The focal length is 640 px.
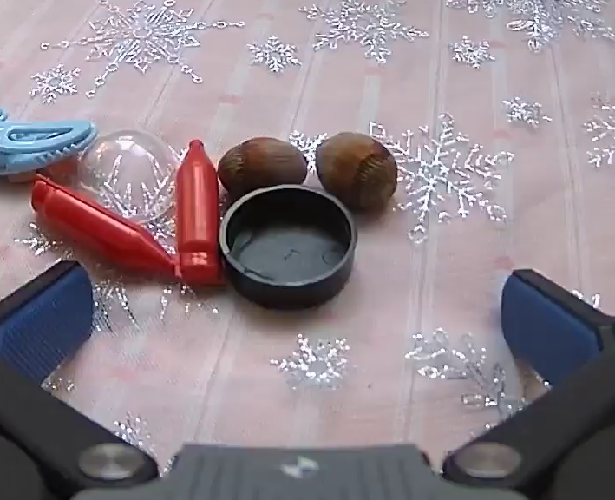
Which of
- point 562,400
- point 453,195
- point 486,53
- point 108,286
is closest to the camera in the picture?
point 562,400

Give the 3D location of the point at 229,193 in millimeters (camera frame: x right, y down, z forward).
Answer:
(-22, -16, 179)

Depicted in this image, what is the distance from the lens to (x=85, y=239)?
16.1cm

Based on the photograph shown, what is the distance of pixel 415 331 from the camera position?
0.15 m

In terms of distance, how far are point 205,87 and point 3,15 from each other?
0.10 metres

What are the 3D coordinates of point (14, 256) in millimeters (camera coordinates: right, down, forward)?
(-78, 4, 161)

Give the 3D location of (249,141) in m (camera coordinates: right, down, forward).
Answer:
(-0.016, -0.029, 0.175)

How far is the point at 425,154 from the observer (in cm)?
19.1

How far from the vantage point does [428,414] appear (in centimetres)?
14.2

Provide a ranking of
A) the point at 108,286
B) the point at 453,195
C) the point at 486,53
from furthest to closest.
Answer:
1. the point at 486,53
2. the point at 453,195
3. the point at 108,286

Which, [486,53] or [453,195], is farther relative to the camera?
[486,53]

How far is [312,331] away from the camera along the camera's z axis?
0.15m

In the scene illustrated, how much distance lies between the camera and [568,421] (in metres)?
0.07

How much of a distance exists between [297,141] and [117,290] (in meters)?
0.07

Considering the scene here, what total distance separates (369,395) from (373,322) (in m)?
0.02

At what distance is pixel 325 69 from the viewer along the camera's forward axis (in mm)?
213

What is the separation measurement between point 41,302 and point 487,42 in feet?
0.60

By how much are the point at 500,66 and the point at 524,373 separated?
11.9 centimetres

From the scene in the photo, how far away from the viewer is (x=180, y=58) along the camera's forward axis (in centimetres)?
21.3

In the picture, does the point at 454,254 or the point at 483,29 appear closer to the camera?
the point at 454,254

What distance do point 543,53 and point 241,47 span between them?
113 millimetres

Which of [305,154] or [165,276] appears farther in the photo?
[305,154]

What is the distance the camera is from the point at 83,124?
0.575 feet
